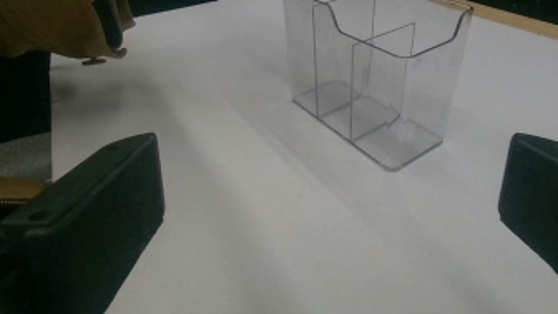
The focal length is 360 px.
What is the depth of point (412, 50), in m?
0.261
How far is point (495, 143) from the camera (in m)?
0.265
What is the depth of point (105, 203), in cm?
6.1
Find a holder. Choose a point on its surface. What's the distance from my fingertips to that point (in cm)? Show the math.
Where the fingertips would meet: at (320, 150), depth ≈ 11.2 cm
Holder: at (377, 65), depth ≈ 21.4 cm
Ahead = object depth − fingertip depth = 21.4 − 11.2 = 10.2 cm
Right of the fingertips ≈ 4.3 cm
Down from the fingertips ≈ -4.3 cm
Total distance = √(ahead² + right² + down²) = √(10.2² + 4.3² + (-4.3)²) = 11.9 cm
